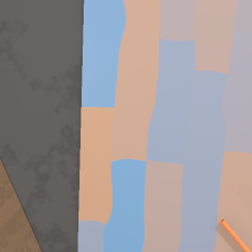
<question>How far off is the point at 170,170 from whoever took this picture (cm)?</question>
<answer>36.2 centimeters</answer>
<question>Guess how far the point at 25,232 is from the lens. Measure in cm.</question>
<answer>92.5 centimeters</answer>
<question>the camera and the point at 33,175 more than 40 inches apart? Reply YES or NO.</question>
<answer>NO</answer>
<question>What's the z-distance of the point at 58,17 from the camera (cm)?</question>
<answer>35.3 centimeters</answer>
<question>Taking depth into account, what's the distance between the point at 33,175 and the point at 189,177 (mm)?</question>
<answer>124 millimeters</answer>
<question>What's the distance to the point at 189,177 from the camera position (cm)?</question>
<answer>36.1 centimeters</answer>
